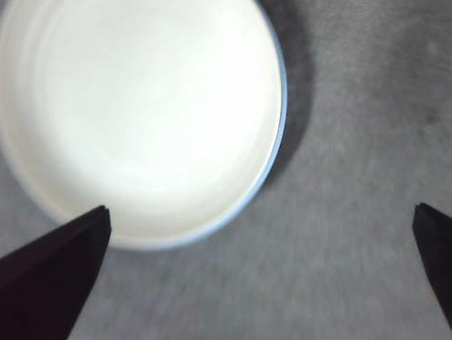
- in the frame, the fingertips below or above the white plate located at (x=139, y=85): below
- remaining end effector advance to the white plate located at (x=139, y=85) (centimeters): 17.3
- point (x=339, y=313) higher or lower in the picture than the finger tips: lower
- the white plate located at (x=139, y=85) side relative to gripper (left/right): left
